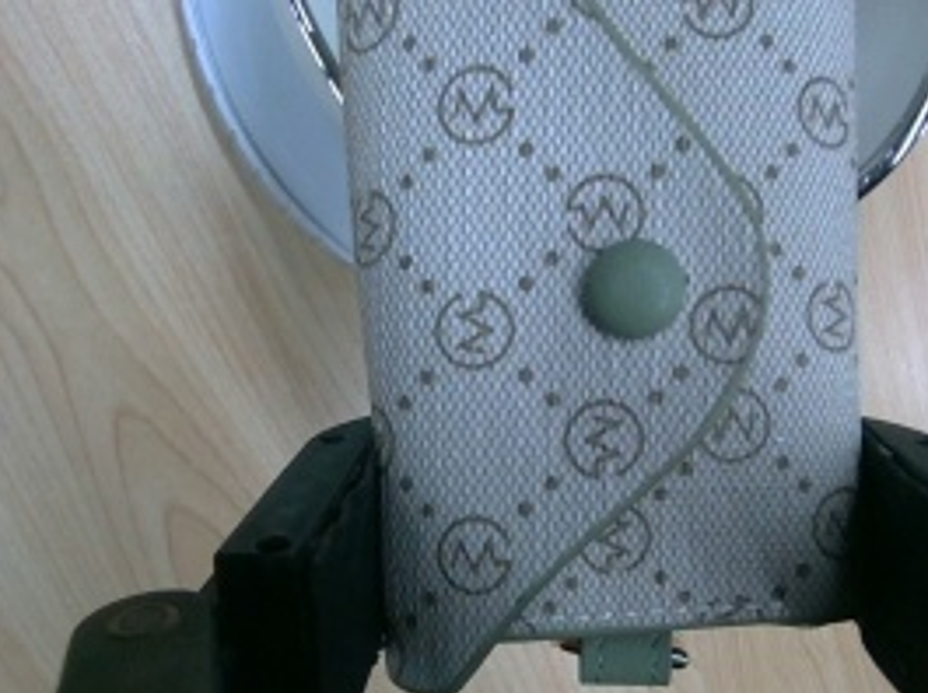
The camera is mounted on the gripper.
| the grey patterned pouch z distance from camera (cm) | 7.6 |
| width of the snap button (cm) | 1.0 |
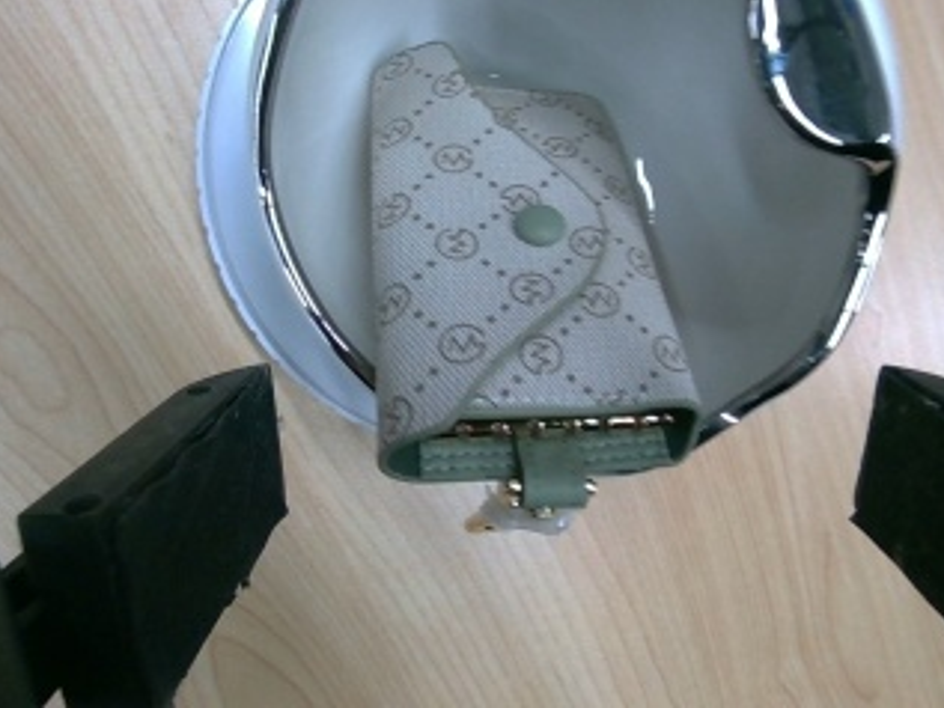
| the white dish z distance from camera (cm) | 14.8 |
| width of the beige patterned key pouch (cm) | 5.9 |
